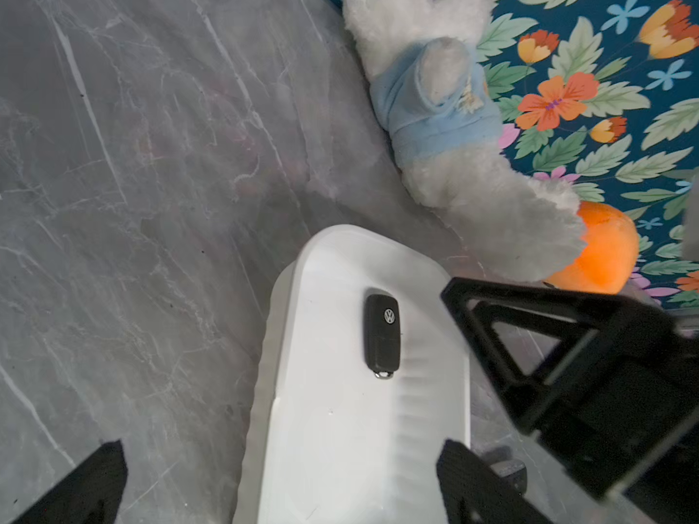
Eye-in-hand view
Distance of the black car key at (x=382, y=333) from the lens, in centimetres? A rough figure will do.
about 29 centimetres

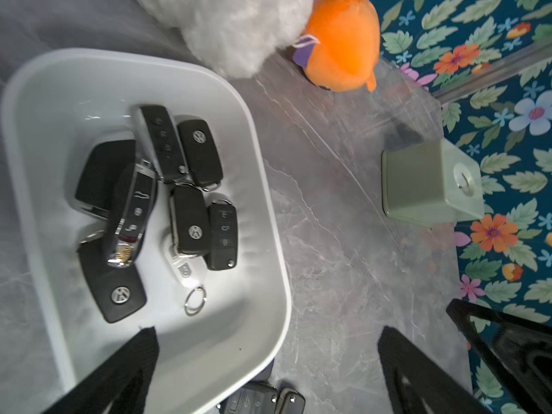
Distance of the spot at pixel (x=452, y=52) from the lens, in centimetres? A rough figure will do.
about 56 centimetres

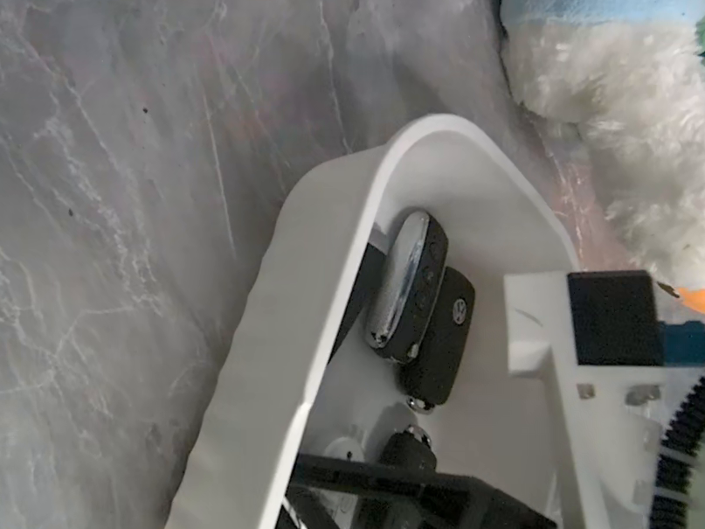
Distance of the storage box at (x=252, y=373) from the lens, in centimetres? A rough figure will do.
about 20 centimetres

